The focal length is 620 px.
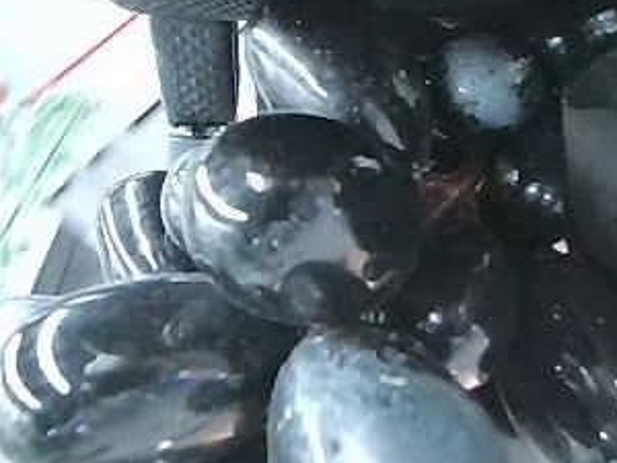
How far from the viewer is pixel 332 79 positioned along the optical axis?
0.07 m

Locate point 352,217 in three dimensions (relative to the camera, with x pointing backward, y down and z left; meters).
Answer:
(-0.064, -0.002, -0.005)

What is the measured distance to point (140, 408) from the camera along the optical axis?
0.07 meters

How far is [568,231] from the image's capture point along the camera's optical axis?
80 millimetres

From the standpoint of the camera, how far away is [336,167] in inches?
2.53

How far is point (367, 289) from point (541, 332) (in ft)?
0.08

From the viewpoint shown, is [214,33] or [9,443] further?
[214,33]

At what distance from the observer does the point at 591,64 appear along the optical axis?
2.54 inches

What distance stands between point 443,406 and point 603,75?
3.8 centimetres

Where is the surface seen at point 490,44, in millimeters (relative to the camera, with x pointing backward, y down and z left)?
(-77, -24, -23)

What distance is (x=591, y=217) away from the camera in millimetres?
74

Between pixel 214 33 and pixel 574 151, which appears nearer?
pixel 574 151

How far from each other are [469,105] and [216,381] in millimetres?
45

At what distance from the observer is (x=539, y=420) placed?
0.256 feet

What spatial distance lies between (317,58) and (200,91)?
0.05 m

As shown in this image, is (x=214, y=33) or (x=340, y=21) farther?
(x=214, y=33)

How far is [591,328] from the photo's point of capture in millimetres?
74

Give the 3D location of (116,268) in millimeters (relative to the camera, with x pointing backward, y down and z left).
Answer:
(-95, 5, 29)

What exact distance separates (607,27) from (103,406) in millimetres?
67

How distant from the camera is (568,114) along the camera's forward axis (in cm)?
7.1
